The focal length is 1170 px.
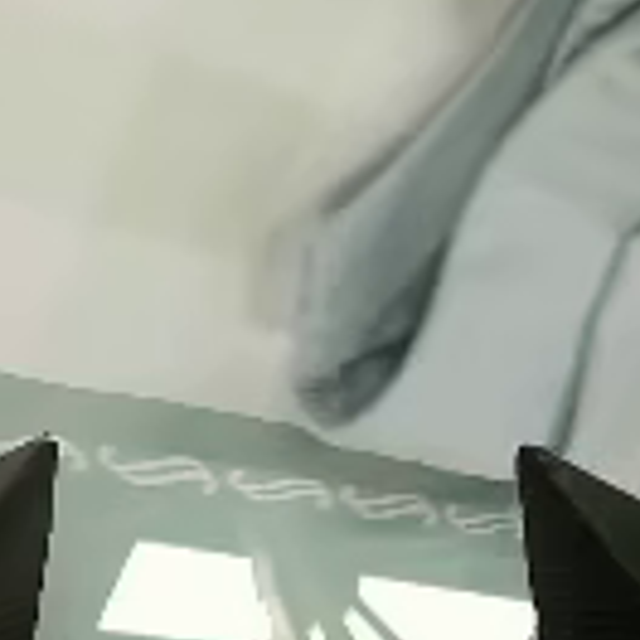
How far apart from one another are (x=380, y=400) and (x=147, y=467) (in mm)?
61

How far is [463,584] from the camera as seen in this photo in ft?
1.154

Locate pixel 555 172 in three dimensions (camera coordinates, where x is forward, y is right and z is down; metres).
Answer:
(0.290, 0.058, -0.037)

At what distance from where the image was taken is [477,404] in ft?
1.048

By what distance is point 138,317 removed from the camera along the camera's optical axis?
26.9cm

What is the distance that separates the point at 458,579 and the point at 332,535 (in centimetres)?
5.0

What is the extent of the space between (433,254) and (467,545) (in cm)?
10.1

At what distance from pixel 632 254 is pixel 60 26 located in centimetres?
16.4

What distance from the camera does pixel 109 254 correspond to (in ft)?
0.849

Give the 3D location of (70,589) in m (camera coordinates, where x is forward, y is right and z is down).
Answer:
(0.297, -0.064, 0.069)

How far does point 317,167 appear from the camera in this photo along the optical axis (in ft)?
0.880

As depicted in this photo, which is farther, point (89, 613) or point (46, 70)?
point (89, 613)

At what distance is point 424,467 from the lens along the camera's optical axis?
0.324 m

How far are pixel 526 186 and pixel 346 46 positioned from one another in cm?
6.2

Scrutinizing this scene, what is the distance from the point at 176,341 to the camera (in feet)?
0.907

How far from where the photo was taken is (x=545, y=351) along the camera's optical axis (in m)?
0.319

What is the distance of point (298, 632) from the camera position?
33.5cm

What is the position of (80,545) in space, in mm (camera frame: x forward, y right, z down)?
(292, -60, 57)

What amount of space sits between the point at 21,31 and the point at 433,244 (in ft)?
0.368

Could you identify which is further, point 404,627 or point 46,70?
point 404,627

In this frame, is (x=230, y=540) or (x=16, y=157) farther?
(x=230, y=540)
